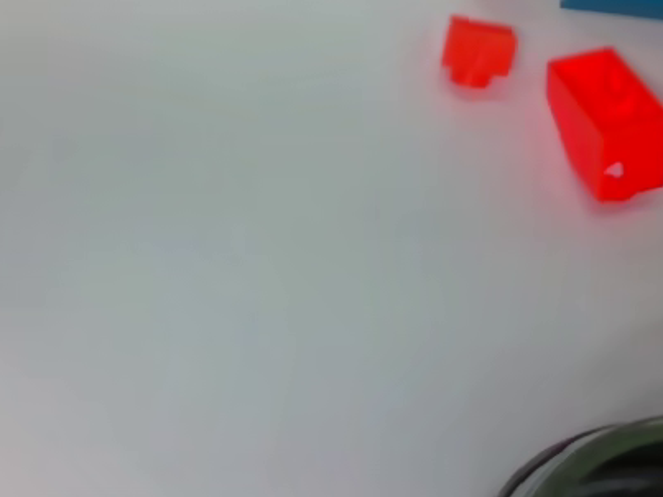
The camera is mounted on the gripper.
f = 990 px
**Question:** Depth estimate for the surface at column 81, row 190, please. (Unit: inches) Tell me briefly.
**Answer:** From the lens, the surface at column 81, row 190 is about 9.2 in away.

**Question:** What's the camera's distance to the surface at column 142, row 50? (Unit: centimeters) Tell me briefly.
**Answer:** In camera coordinates, the surface at column 142, row 50 has a depth of 24.1 cm.

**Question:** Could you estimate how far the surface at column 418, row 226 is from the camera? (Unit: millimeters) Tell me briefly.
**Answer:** The surface at column 418, row 226 lies at roughly 233 mm from the camera.

